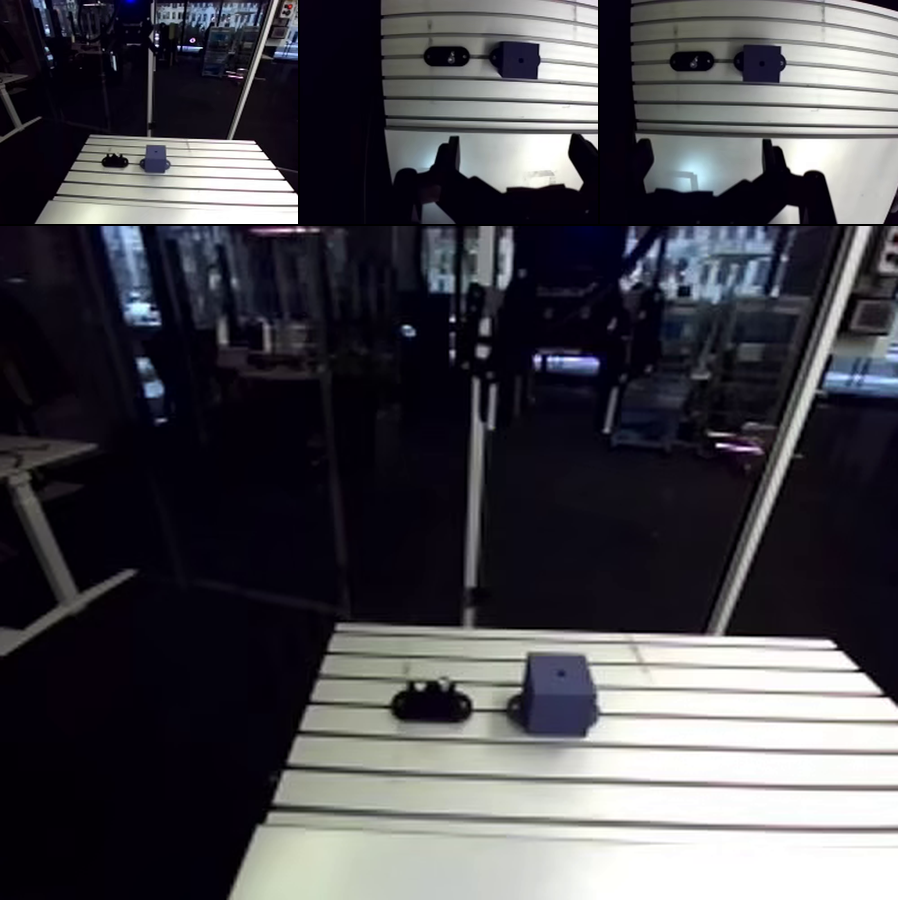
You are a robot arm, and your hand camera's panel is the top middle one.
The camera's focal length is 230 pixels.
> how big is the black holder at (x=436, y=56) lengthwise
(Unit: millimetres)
107 mm
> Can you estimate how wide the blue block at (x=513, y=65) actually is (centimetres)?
7.4 cm
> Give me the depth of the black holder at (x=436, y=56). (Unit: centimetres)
49.8 cm
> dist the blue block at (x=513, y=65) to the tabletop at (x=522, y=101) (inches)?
4.9 in
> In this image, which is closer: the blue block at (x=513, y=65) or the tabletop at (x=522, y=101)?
The blue block
